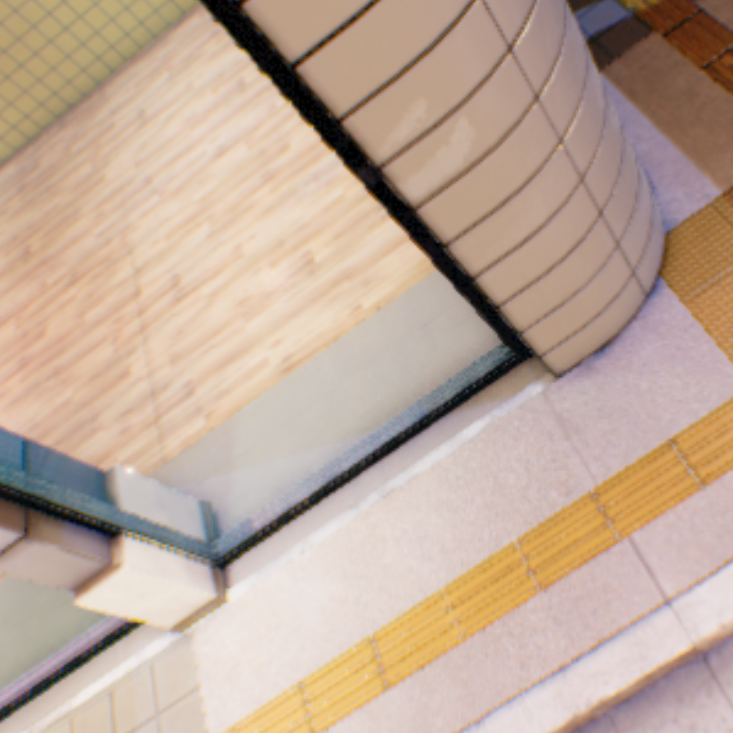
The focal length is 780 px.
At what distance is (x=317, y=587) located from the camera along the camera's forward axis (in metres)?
4.90

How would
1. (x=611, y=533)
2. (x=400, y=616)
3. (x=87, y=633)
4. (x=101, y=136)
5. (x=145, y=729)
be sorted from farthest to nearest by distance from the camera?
1. (x=101, y=136)
2. (x=87, y=633)
3. (x=145, y=729)
4. (x=400, y=616)
5. (x=611, y=533)

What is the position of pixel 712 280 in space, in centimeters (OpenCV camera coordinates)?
(200, -49, 426)

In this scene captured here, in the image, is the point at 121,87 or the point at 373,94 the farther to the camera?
the point at 121,87

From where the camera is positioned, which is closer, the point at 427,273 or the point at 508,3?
the point at 508,3

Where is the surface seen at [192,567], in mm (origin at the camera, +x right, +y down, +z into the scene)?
(-1041, 1253, 5167)

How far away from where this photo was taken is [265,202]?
718 cm

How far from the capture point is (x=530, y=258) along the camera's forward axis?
377cm

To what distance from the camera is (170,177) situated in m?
8.34

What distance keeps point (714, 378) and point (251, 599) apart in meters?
3.14

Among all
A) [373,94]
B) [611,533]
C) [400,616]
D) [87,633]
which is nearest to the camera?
[373,94]

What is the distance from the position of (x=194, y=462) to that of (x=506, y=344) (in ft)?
8.51

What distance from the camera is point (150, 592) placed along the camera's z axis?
4941mm

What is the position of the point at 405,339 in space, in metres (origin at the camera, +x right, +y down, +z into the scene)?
(0.30, -0.19, 5.43)

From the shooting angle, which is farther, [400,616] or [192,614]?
[192,614]

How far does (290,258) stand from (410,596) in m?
3.16

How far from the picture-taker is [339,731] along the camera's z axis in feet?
14.3

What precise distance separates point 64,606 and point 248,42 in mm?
4637

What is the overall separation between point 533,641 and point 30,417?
5370 millimetres

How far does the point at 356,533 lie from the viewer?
4912 millimetres

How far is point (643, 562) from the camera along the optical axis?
12.5 ft

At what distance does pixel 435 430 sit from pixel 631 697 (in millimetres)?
1916

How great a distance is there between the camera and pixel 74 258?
8612 millimetres
